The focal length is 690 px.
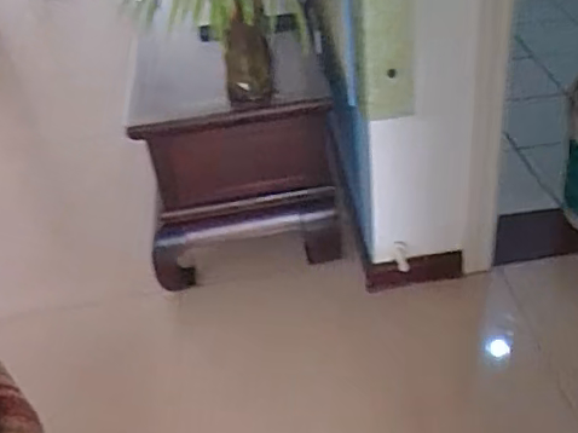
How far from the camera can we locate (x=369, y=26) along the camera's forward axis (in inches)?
48.28

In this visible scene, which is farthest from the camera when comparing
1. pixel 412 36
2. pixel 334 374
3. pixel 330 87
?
pixel 334 374

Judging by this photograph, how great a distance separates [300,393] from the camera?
153.9 centimetres

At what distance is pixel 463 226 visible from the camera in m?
1.510

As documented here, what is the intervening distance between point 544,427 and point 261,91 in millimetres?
851

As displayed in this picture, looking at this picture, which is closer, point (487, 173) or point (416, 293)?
point (487, 173)

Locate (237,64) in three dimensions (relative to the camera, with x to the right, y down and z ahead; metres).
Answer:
(-0.102, -0.301, 1.362)

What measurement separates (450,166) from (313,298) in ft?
1.531

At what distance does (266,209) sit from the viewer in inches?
62.71

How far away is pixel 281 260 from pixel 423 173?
1.554ft

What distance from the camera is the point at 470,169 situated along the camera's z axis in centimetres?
143.5

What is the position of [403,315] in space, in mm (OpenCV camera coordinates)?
(260, 224, 1563)

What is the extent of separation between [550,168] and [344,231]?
727mm

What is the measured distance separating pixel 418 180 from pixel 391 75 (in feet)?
0.904

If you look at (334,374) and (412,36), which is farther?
(334,374)

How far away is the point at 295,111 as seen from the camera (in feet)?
4.695

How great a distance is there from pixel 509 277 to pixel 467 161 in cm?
35.7

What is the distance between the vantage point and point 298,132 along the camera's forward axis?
1478mm

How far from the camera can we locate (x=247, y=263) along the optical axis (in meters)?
1.779

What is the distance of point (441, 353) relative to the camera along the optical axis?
4.871 feet

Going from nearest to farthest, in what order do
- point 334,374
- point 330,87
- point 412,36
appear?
point 412,36, point 330,87, point 334,374

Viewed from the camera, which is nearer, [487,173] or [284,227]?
[487,173]

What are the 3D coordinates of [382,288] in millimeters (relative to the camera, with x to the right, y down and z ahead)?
(220, 168, 1612)
